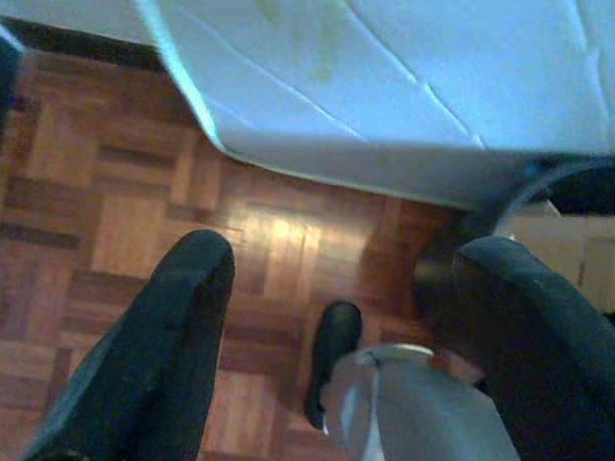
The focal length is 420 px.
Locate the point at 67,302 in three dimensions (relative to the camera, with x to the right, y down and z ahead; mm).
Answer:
(-360, 108, 620)

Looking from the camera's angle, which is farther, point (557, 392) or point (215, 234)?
point (215, 234)

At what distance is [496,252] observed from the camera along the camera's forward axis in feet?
0.30

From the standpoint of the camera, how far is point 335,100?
0.35m

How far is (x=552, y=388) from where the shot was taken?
0.214ft

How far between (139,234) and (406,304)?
42.8 centimetres

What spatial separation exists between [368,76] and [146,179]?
0.45 metres

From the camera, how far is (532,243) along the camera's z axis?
0.49m

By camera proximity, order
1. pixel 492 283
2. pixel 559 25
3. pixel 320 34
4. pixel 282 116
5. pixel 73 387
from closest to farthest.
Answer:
pixel 73 387 < pixel 492 283 < pixel 559 25 < pixel 320 34 < pixel 282 116

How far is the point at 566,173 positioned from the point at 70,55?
2.288 ft

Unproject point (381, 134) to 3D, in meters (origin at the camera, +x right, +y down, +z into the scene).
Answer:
(0.072, -0.094, 0.408)

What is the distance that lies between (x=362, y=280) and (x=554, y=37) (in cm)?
46.9

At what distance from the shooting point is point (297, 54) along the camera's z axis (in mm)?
284

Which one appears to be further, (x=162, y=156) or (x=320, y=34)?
(x=162, y=156)

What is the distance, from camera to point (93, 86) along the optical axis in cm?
64.0

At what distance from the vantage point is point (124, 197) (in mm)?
636

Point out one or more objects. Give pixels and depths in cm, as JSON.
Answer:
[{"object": "floor", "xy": [100, 223], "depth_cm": 62.9}]

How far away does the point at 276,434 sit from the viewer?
0.62 metres
